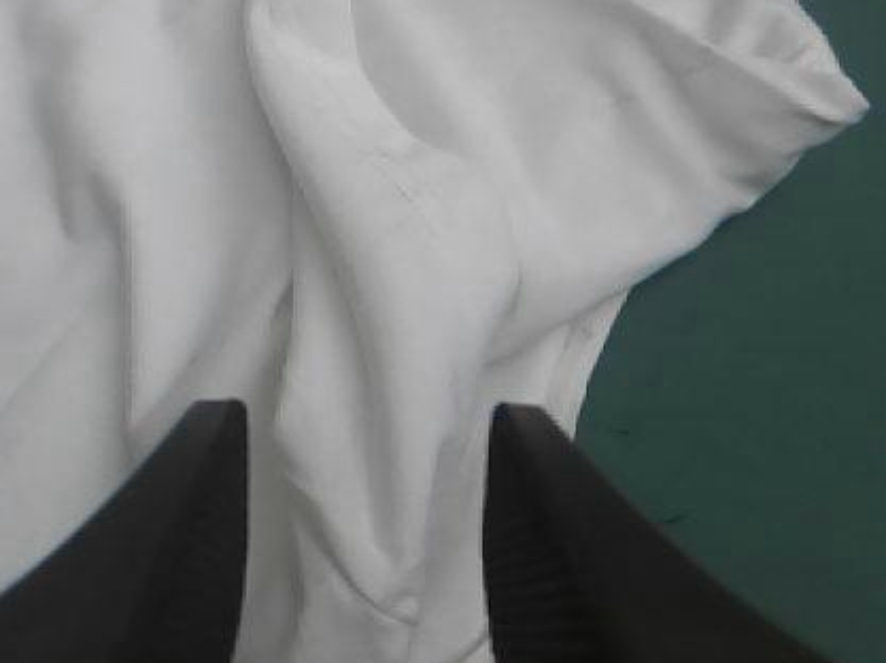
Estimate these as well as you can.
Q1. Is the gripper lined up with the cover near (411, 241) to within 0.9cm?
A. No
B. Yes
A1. A.

